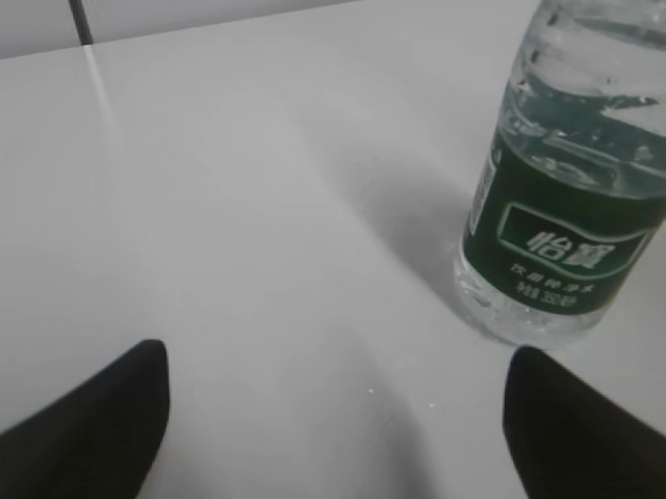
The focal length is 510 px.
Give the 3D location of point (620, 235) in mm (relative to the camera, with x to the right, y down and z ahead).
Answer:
(77, 0, 139)

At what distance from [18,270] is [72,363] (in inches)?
1.90

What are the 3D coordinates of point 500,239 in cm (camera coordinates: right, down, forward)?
(5.1, 0.1, 15.9)

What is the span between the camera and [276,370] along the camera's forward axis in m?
0.169

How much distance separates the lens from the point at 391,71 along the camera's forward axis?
35.3 cm

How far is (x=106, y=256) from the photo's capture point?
19.7 cm

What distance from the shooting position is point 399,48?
38.4 cm

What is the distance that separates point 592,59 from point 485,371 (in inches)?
4.11

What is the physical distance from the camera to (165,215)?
0.218 m

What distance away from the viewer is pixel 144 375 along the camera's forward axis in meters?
0.103

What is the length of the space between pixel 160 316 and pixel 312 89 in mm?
190

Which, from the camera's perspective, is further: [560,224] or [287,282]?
[287,282]

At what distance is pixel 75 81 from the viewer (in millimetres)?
288

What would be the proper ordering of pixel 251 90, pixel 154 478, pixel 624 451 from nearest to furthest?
pixel 624 451 → pixel 154 478 → pixel 251 90

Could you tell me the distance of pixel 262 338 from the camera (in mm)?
178

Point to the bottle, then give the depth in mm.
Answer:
(567, 199), 136 mm

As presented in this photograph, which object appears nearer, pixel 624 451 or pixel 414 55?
pixel 624 451
